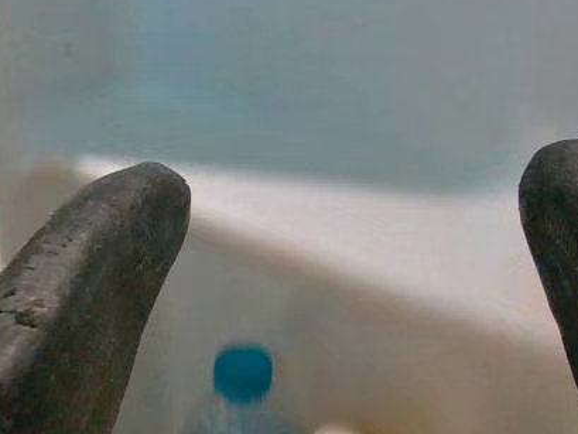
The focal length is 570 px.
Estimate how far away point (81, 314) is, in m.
0.065
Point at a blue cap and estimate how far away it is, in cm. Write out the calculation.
Position in the image: (243, 369)
Edges: (214, 373), (272, 373)
Apparent size = 272 − 214 = 58 px
Physical size ≈ 2.9 cm
Distance = focal length × physical size ÷ apparent size = 570 × 2.9 ÷ 58 = 28.5 cm
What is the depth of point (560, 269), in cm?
8.6
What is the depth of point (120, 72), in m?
0.267
